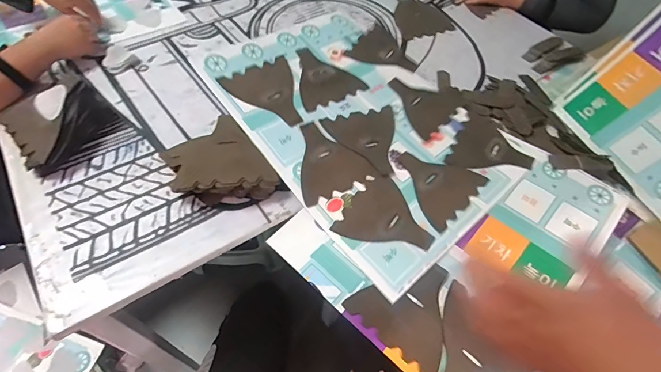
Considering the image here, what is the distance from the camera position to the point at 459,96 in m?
0.784

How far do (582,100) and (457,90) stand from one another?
0.818ft

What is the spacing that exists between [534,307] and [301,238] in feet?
1.179

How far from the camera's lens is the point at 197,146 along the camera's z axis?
61.8 cm

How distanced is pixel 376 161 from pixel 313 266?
0.719ft

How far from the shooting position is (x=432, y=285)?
54.1 centimetres

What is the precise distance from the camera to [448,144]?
27.16 inches

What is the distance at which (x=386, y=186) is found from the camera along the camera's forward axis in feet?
2.049

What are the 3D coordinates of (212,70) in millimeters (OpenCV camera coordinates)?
(-210, -206, 653)

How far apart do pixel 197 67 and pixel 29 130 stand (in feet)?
0.963

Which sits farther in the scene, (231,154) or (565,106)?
(565,106)

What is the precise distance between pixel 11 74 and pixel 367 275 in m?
0.775

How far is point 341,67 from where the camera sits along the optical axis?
75.4 cm

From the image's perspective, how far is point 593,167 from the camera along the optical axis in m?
0.662

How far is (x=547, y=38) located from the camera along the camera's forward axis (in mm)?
933

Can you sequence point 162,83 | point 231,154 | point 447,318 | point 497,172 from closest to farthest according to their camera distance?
point 447,318
point 231,154
point 497,172
point 162,83

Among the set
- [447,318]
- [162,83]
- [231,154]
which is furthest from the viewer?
[162,83]

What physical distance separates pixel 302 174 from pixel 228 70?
245 mm

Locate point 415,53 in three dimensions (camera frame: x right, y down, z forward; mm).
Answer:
(202, -315, 871)

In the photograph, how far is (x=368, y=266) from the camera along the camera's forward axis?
0.551 meters

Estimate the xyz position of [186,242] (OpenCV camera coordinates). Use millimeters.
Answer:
(-218, 86, 555)

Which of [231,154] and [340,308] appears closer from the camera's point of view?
[340,308]

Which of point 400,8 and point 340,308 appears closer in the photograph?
point 340,308
